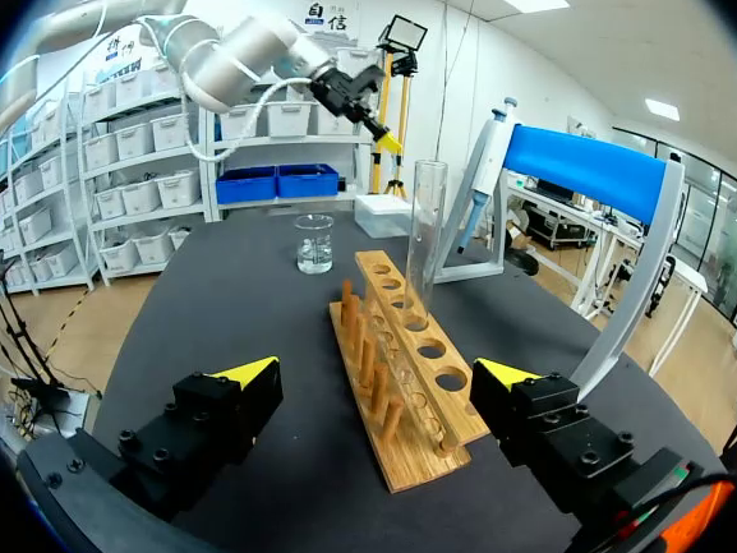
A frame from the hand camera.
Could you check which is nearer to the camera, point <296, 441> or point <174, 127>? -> point <296, 441>
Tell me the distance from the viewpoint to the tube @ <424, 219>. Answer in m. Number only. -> 0.16
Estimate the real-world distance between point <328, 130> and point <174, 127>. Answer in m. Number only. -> 1.10
